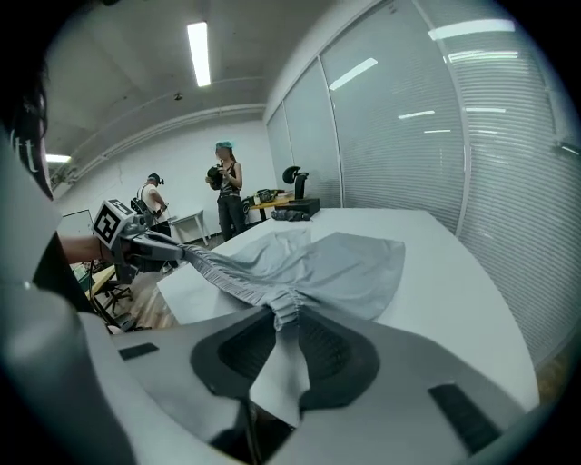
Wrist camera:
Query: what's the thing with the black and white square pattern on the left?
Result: a gripper with a marker on it
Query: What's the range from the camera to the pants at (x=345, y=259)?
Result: Approx. 0.32m
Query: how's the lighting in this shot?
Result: it's bright enough to see the room clearly, with strip lights on the ceiling.
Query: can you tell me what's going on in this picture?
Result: a wide-angle view of a room where a gripper holds a grey garment by its gathered edge over a white table, with two people standing in the background.
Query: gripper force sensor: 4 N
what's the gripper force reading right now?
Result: 4 N
